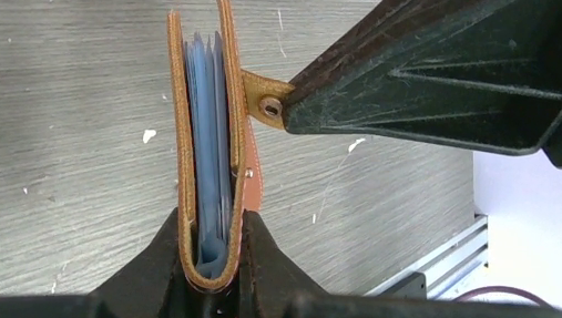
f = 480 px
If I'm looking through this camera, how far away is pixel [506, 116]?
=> around 16.2 centimeters
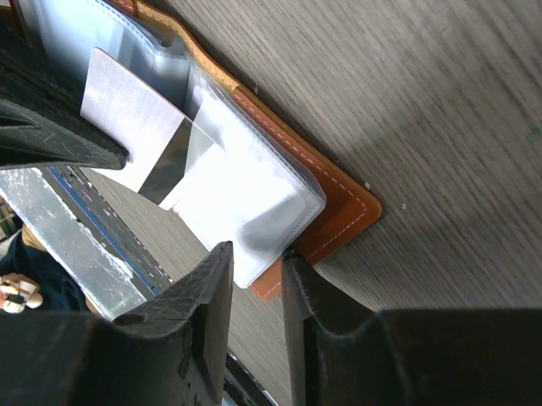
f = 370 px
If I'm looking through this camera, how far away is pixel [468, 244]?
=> around 9.6 centimeters
